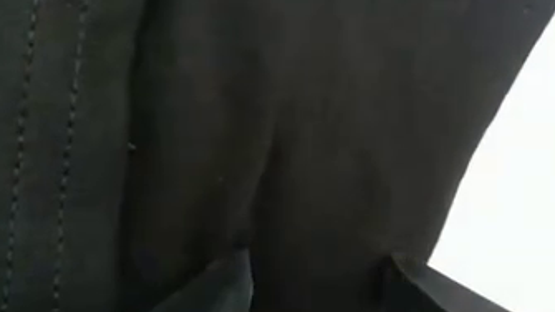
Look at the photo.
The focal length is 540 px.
| left-right and up-down from the gripper axis to the black cloth seen at (312, 243) | left by 0.0 inches; up by 0.3 inches |
